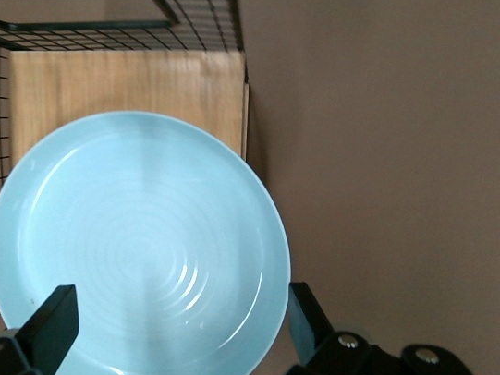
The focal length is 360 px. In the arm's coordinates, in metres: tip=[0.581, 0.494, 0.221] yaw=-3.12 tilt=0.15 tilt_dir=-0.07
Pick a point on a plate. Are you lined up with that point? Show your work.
Plate: pixel (131, 208)
Spot straight below the gripper: (200, 251)
Offset right in the image ≈ -0.041 m
Offset up in the image ≈ 0.025 m
Image right, in the arm's axes = (cos(yaw), sin(yaw)) = (cos(-3.12), sin(-3.12)) = (-1.000, -0.022)
Image up, in the arm's axes = (-sin(yaw), cos(yaw)) = (0.022, -1.000)
Move = offset right × image right + offset up × image up = -0.041 × (-1.000, -0.022) + 0.025 × (0.022, -1.000) = (0.042, -0.024) m
Goal = tip + move = (0.581, 0.494) + (0.042, -0.024) = (0.623, 0.470) m
Distance to move = √(0.042² + (-0.024)²) = 0.048 m
Lined up (within 0.02 m)? 0.048 ≥ 0.02, so no
